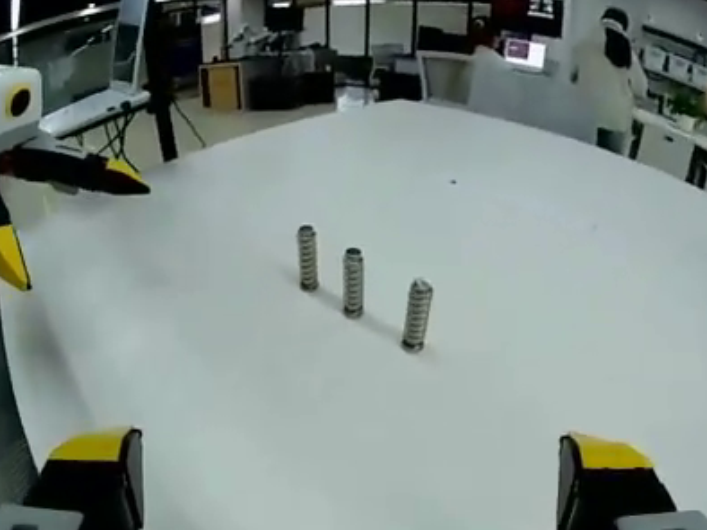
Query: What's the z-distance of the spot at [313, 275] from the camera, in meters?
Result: It's roughly 0.324 meters from the lens.
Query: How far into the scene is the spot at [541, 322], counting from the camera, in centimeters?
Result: Close to 29.5 centimeters.
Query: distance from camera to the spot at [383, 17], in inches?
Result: 188.5 inches, roughly.
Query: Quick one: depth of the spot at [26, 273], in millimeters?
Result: Estimated at 162 millimeters.
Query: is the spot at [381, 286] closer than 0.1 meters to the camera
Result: No.
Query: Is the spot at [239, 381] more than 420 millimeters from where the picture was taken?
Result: No.
